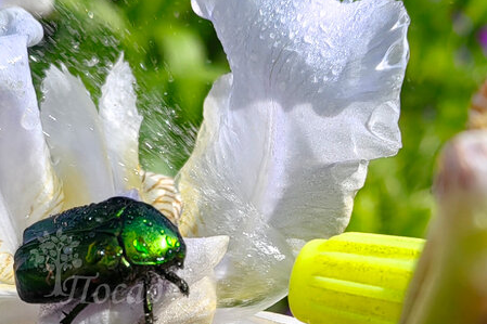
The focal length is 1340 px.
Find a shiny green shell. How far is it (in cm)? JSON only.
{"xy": [94, 249], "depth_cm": 14.6}
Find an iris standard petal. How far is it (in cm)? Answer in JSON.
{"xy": [289, 111], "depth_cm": 15.6}
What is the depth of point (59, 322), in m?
0.150
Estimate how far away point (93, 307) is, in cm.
14.9
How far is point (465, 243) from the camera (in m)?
0.095
